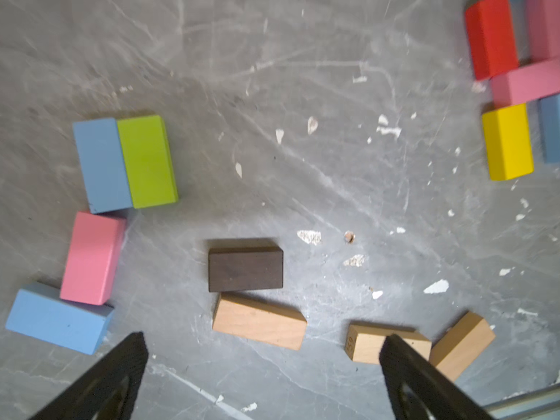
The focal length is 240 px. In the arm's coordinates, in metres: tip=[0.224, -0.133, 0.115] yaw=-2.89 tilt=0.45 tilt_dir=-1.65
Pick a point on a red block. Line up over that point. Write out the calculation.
Red block: at (487, 15)
Where the gripper would land: (240, 272)
Offset right in the image ≈ 0.216 m
Offset up in the image ≈ 0.203 m
Image right, in the arm's axes = (cos(yaw), sin(yaw)) = (cos(-2.89), sin(-2.89)) = (-0.969, -0.249)
Image up, in the arm's axes = (-sin(yaw), cos(yaw)) = (0.249, -0.969)
Move = offset right × image right + offset up × image up = 0.216 × (-0.969, -0.249) + 0.203 × (0.249, -0.969) = (-0.159, -0.250) m
New position = tip + move = (0.224, -0.133) + (-0.159, -0.250) = (0.065, -0.383) m
Distance to move = √((-0.159)² + (-0.250)²) = 0.296 m
Lined up before the move (within 0.02 m)? 0.296 ≥ 0.02, so no
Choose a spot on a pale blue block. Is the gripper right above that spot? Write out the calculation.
Pale blue block: at (70, 324)
Where the gripper would land: (240, 272)
Offset right in the image ≈ -0.123 m
Offset up in the image ≈ -0.031 m
Image right, in the arm's axes = (cos(yaw), sin(yaw)) = (cos(-2.89), sin(-2.89)) = (-0.969, -0.249)
Image up, in the arm's axes = (-sin(yaw), cos(yaw)) = (0.249, -0.969)
Move = offset right × image right + offset up × image up = -0.123 × (-0.969, -0.249) + (-0.031) × (0.249, -0.969) = (0.111, 0.061) m
New position = tip + move = (0.224, -0.133) + (0.111, 0.061) = (0.335, -0.072) m
Distance to move = √(0.111² + 0.061²) = 0.127 m
Lined up (within 0.02 m)? 0.127 ≥ 0.02, so no
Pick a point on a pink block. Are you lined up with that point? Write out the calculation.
Pink block: at (99, 232)
Where the gripper would land: (240, 272)
Offset right in the image ≈ -0.100 m
Offset up in the image ≈ 0.031 m
Image right, in the arm's axes = (cos(yaw), sin(yaw)) = (cos(-2.89), sin(-2.89)) = (-0.969, -0.249)
Image up, in the arm's axes = (-sin(yaw), cos(yaw)) = (0.249, -0.969)
Move = offset right × image right + offset up × image up = -0.100 × (-0.969, -0.249) + 0.031 × (0.249, -0.969) = (0.105, -0.005) m
New position = tip + move = (0.224, -0.133) + (0.105, -0.005) = (0.329, -0.138) m
Distance to move = √(0.105² + (-0.005)²) = 0.105 m
Lined up (within 0.02 m)? 0.105 ≥ 0.02, so no
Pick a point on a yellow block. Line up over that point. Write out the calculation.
Yellow block: at (507, 128)
Where the gripper would land: (240, 272)
Offset right in the image ≈ 0.242 m
Offset up in the image ≈ 0.113 m
Image right, in the arm's axes = (cos(yaw), sin(yaw)) = (cos(-2.89), sin(-2.89)) = (-0.969, -0.249)
Image up, in the arm's axes = (-sin(yaw), cos(yaw)) = (0.249, -0.969)
Move = offset right × image right + offset up × image up = 0.242 × (-0.969, -0.249) + 0.113 × (0.249, -0.969) = (-0.206, -0.170) m
New position = tip + move = (0.224, -0.133) + (-0.206, -0.170) = (0.018, -0.303) m
Distance to move = √((-0.206)² + (-0.170)²) = 0.267 m
Lined up before the move (within 0.02 m)? 0.267 ≥ 0.02, so no
